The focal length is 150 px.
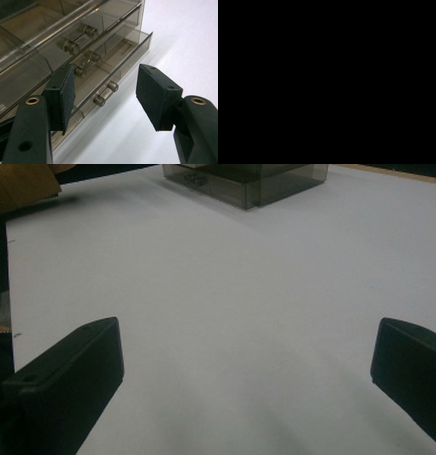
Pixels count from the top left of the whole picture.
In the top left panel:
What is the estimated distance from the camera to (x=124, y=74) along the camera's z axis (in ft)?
0.711

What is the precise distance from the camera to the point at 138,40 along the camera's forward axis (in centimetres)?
24.1

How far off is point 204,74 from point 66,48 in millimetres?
189

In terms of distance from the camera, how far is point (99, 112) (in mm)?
183

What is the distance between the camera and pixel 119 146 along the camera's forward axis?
0.522 feet

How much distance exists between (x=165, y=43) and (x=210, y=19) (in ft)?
0.363

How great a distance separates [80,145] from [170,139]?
97 mm

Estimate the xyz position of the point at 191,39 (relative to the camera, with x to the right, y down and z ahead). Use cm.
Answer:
(13.5, -7.0, 25.7)

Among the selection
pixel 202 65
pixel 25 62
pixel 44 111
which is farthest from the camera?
pixel 202 65

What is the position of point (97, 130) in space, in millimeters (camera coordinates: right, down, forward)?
(-13, 56, 170)

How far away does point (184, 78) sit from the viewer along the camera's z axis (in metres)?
0.211

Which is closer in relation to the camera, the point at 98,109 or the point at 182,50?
the point at 98,109

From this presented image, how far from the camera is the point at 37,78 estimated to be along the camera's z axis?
0.119m

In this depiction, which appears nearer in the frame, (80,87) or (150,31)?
(80,87)

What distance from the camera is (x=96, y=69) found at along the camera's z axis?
22.3cm

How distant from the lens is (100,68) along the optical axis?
0.224 metres

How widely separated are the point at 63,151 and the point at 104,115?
0.060 m
